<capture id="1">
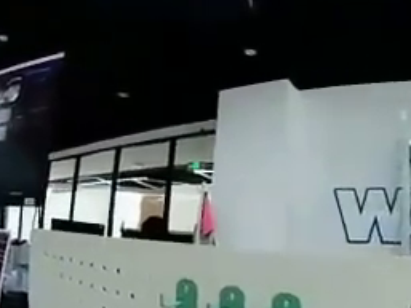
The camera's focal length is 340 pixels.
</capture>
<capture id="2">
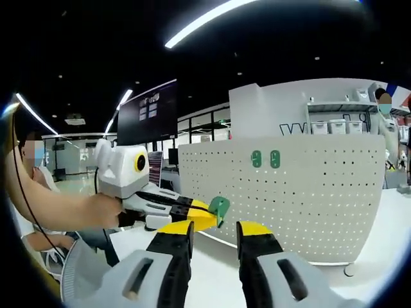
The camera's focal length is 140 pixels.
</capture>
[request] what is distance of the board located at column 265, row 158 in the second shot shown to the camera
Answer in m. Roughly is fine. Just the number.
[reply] 0.3
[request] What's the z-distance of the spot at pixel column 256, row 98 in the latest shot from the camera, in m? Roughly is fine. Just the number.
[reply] 2.6
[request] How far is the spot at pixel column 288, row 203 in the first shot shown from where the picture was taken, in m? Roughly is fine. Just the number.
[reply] 2.7
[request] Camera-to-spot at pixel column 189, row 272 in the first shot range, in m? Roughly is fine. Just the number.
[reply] 0.3
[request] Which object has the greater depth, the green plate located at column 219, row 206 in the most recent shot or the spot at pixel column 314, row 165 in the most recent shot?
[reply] spot at pixel column 314, row 165 in the most recent shot
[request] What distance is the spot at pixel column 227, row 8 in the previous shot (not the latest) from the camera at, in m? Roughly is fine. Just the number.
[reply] 2.5
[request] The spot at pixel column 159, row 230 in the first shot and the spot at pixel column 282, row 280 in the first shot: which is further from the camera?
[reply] spot at pixel column 159, row 230 in the first shot
